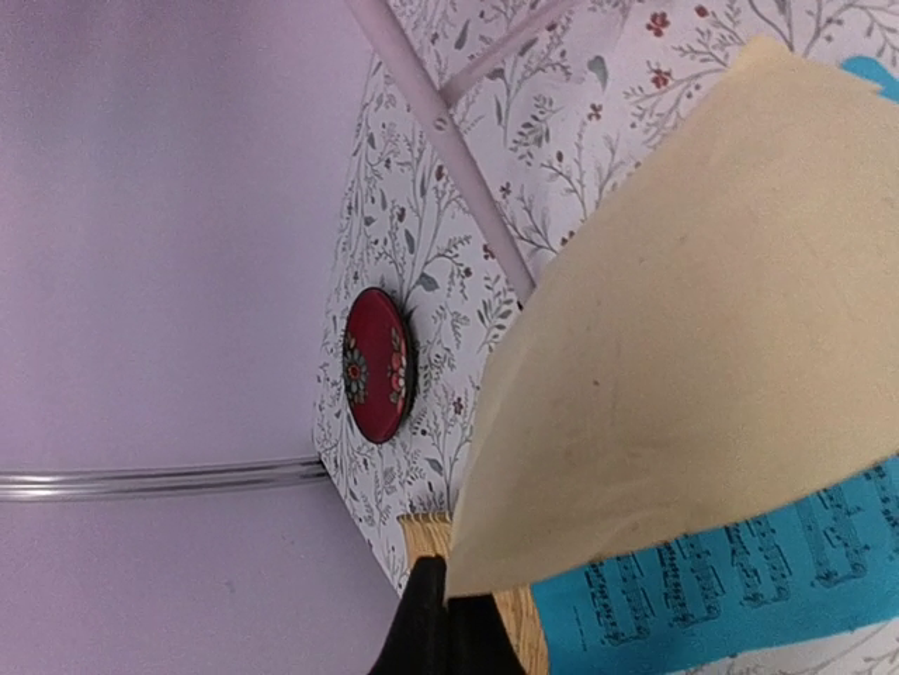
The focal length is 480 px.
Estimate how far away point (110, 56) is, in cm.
38.1
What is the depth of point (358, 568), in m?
0.582
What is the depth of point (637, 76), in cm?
23.3
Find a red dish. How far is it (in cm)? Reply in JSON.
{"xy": [379, 364], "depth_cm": 49.5}
